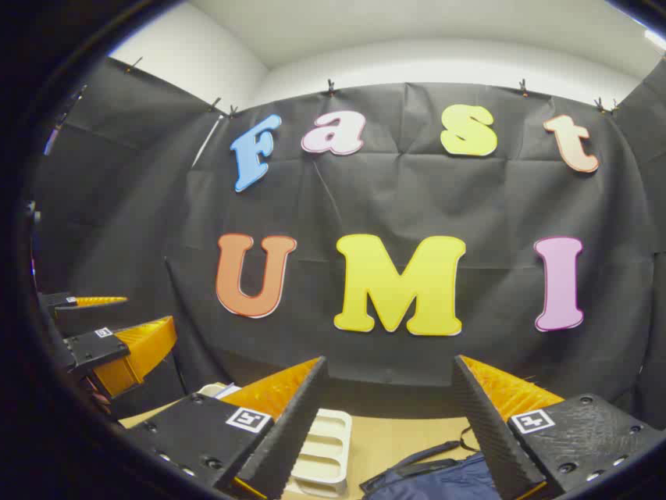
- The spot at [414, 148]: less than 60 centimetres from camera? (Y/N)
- N
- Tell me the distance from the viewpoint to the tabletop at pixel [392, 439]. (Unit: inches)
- Somewhere near 21.0 inches.
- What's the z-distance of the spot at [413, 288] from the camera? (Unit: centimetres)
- That's 65.3 centimetres.
